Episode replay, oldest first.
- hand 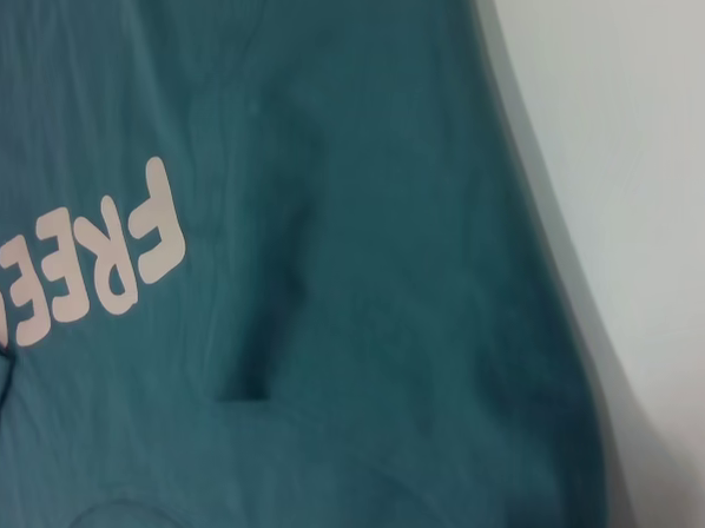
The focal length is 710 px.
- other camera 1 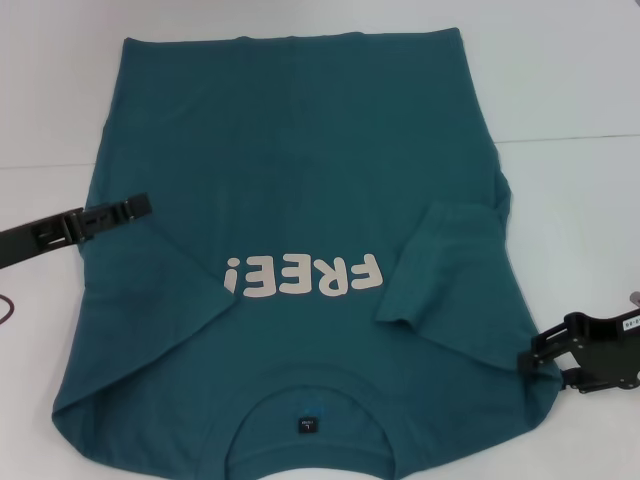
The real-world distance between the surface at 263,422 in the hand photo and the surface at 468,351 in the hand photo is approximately 9 cm.
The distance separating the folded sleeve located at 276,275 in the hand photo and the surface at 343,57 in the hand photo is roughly 8 cm.
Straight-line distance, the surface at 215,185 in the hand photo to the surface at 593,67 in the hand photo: 15 cm.
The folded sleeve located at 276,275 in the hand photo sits 26 cm from the camera.
